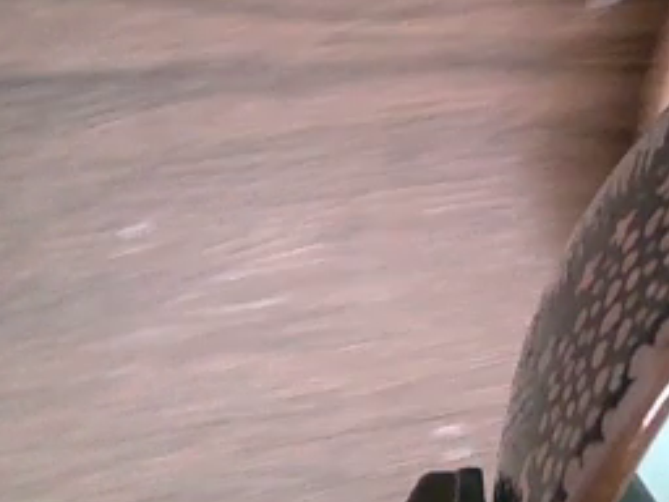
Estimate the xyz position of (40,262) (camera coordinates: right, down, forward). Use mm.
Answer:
(-53, 2, 203)

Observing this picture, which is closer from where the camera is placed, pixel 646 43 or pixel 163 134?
pixel 163 134

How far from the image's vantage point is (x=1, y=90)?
0.188 m

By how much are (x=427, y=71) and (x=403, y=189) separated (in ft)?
0.086

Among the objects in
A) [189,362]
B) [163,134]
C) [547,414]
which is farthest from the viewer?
[189,362]

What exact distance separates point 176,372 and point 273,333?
0.068 ft

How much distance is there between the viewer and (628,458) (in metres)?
0.065

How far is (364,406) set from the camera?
0.789 feet

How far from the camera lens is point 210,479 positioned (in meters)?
0.235

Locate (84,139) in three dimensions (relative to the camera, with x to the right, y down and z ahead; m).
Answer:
(-0.045, -0.021, 0.196)

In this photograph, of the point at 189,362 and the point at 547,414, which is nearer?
the point at 547,414

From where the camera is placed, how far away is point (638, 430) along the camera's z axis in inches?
2.49

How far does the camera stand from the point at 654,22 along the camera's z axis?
0.740 feet

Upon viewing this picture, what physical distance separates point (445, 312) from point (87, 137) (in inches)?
3.49

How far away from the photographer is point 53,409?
21.6 centimetres

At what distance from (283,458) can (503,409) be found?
2.15 inches

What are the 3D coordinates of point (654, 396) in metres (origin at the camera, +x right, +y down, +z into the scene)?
(0.020, 0.009, 0.063)

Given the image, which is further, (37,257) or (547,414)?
(37,257)

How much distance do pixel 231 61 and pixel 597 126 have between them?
87mm

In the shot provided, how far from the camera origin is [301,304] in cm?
22.5

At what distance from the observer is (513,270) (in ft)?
0.786

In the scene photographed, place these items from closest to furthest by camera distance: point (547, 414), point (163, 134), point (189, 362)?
1. point (547, 414)
2. point (163, 134)
3. point (189, 362)

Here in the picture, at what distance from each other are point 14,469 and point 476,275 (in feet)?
0.336
